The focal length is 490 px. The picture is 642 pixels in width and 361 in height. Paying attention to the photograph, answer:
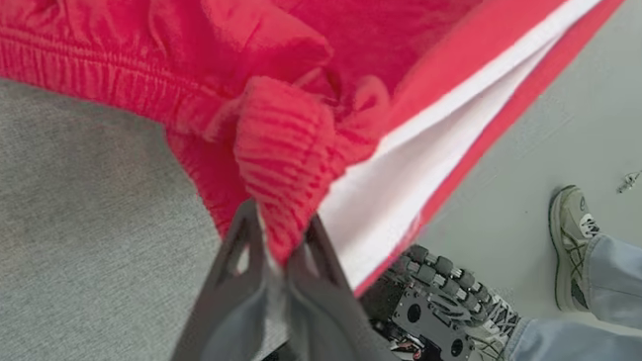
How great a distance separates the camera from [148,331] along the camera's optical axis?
0.235 metres

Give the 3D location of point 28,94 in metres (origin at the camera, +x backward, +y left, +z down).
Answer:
(-0.187, 0.121, -0.036)

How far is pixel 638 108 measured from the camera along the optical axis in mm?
1624

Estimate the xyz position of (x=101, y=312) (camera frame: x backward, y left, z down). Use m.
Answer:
(-0.217, 0.104, 0.062)

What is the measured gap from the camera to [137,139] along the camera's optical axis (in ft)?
0.715

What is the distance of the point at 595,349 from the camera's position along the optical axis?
0.892 meters

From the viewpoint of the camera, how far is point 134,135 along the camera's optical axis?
8.52 inches

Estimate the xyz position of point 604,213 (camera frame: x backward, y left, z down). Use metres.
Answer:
(-1.485, -0.809, 0.094)

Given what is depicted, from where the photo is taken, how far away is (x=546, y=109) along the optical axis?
45.3 centimetres

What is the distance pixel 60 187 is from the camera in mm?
198

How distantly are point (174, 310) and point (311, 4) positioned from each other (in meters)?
0.176

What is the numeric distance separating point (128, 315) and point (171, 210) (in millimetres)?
56

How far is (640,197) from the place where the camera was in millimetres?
1675

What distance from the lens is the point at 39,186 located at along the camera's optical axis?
7.58 inches

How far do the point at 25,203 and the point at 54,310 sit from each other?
51mm
